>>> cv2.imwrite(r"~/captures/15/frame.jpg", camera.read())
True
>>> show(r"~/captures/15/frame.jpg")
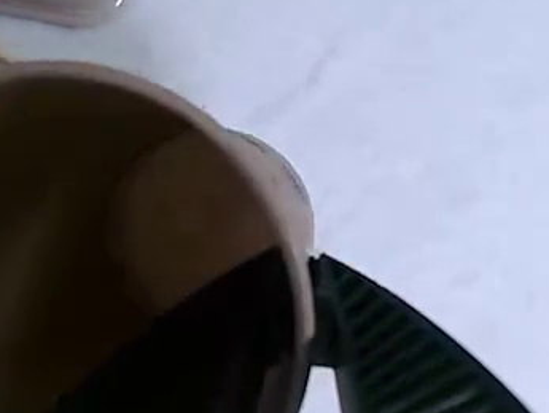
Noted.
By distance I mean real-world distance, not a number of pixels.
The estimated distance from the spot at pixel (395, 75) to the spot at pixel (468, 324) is 113 millimeters.
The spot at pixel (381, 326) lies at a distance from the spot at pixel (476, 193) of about 220 millimeters.
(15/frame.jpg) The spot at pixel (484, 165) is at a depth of 323 millimeters.
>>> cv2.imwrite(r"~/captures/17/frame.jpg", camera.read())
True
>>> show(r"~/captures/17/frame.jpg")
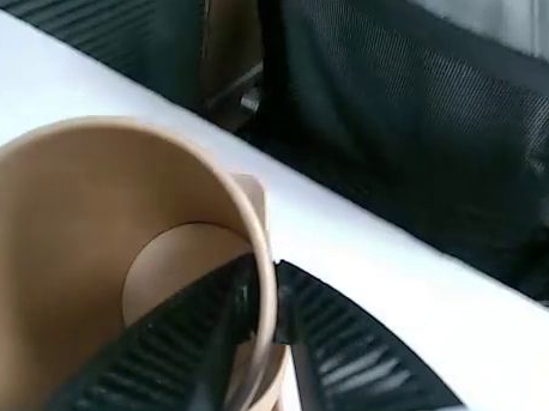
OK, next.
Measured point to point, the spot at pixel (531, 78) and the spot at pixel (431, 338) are 223 millimeters apart.
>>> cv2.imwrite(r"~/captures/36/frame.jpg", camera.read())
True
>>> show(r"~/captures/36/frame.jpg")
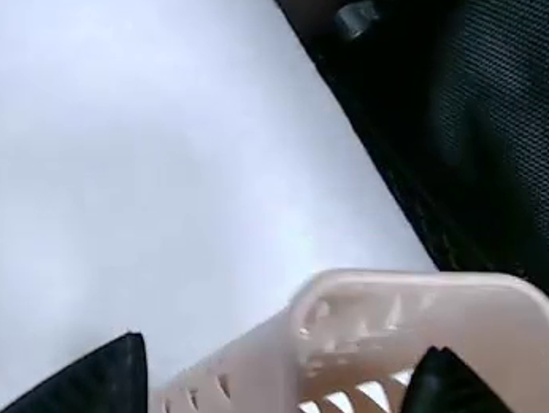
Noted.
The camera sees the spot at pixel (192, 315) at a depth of 313 millimeters.
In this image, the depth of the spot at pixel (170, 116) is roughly 351 millimeters.
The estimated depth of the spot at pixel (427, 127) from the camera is 514 millimeters.
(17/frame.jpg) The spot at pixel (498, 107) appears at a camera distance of 483 millimeters.
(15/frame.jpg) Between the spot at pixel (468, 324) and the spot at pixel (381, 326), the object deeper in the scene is the spot at pixel (468, 324).
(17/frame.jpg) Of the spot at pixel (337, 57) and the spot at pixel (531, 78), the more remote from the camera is the spot at pixel (337, 57).
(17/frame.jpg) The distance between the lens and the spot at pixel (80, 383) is 91 millimeters.
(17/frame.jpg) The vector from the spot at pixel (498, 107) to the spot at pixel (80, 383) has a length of 470 millimeters.
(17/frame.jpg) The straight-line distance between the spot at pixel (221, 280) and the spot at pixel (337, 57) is 456 millimeters.
